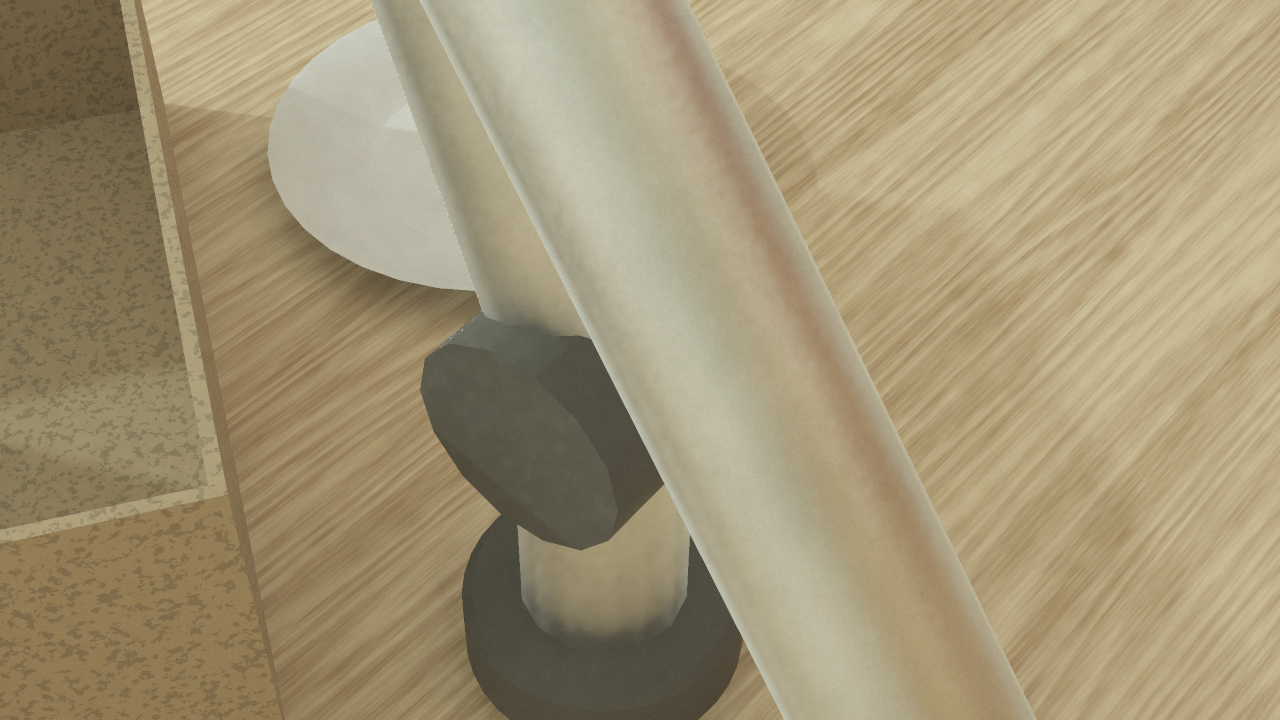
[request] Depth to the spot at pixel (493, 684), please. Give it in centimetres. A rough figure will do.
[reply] 69 cm
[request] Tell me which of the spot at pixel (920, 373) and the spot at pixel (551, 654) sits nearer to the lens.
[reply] the spot at pixel (551, 654)
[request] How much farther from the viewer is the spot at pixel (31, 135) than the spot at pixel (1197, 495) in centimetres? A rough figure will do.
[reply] 14 cm
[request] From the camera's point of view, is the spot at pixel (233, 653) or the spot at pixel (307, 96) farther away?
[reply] the spot at pixel (307, 96)
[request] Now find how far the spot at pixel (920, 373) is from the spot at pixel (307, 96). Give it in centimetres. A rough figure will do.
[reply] 33 cm
